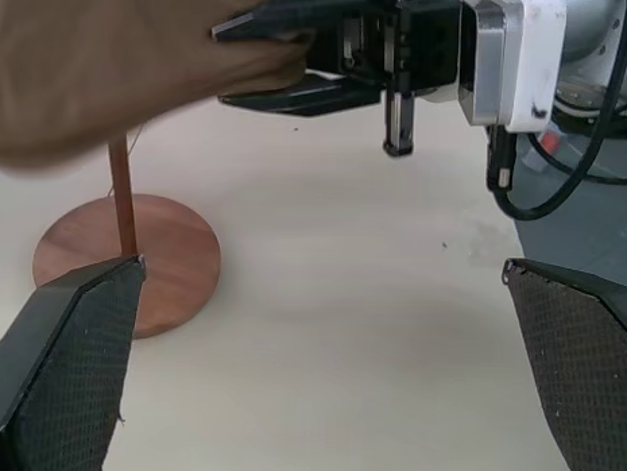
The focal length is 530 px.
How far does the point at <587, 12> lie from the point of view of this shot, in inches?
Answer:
10.3 inches
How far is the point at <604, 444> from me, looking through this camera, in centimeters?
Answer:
7.7 centimeters
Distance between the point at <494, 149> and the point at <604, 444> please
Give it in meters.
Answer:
0.182 meters
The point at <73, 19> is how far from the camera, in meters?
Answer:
0.204 meters
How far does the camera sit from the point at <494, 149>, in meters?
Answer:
0.241 meters
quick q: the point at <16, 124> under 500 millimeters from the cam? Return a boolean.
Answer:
true
